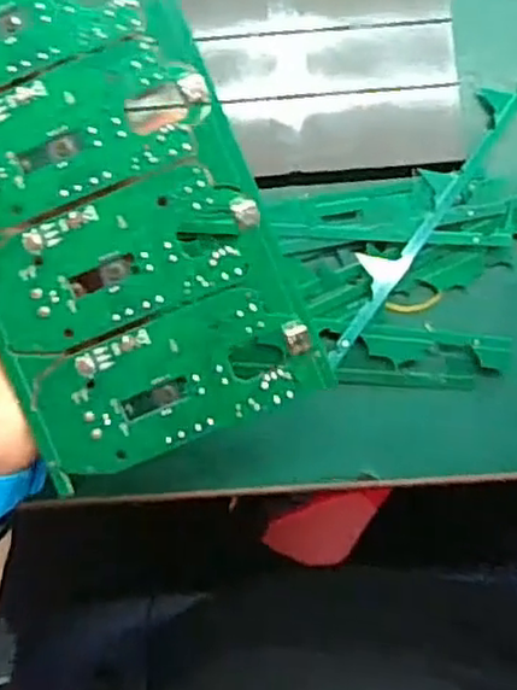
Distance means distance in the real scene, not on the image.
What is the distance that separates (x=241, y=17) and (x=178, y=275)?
0.142 meters

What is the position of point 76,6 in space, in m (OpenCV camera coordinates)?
(-0.066, -0.122, 0.283)

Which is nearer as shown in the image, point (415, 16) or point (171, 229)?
point (171, 229)

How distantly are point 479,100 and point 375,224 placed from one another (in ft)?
0.262

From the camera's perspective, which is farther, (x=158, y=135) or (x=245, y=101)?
(x=245, y=101)

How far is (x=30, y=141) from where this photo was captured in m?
0.287

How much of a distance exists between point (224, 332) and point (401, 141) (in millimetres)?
132

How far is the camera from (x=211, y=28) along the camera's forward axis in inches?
14.13

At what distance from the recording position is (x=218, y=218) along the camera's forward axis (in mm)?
292

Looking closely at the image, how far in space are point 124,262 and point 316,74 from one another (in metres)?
0.135

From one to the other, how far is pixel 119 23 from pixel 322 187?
0.394 ft

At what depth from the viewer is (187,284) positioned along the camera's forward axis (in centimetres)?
29.4

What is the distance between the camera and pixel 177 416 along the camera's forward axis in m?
0.299

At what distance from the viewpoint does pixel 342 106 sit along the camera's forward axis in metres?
0.361

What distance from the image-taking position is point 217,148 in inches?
11.44

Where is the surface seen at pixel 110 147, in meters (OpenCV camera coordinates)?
(-0.054, -0.072, 0.288)

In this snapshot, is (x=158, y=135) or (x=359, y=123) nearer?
(x=158, y=135)

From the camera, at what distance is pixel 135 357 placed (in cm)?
29.6

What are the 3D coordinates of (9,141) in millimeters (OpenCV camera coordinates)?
(-90, -74, 286)

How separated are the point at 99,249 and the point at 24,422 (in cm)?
6.9

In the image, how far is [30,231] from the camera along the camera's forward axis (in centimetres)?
28.9
